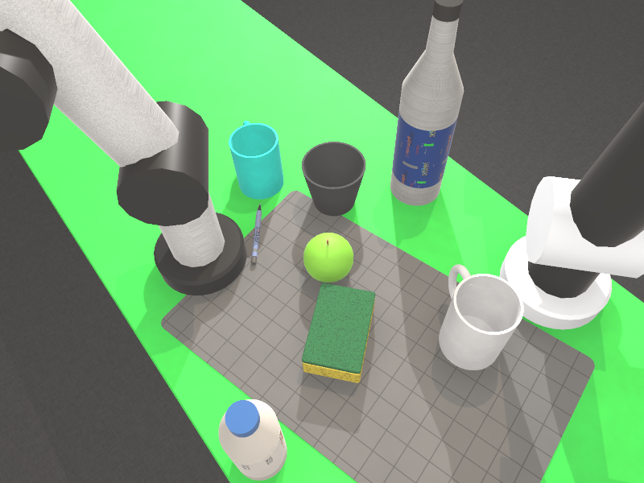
Tell me how far it is between the mug at [258, 169] and the bottle at [428, 112].
Answer:
My estimate is 251 mm.
From the camera, how far is the mug at [258, 169]?
Answer:
Close to 729 mm.
the depth at the bottle at [428, 112]?
Answer:
The camera is 620 mm from the bottle at [428, 112].
Please compare the sponge at [339, 332] and the spot at pixel [249, 146] and say which is nearer to the camera.
Answer:
It looks like the sponge at [339, 332] is nearer.
Which is the far one, the spot at pixel [423, 179] or the spot at pixel [85, 307]?
Answer:
I'd go with the spot at pixel [85, 307].
Estimate the camera's range to the spot at pixel [472, 265].
Answer:
That's 704 mm.
checking depth order, the cup at [333, 173] or the spot at pixel [209, 97] nearer the camera?
Answer:
That's the cup at [333, 173].
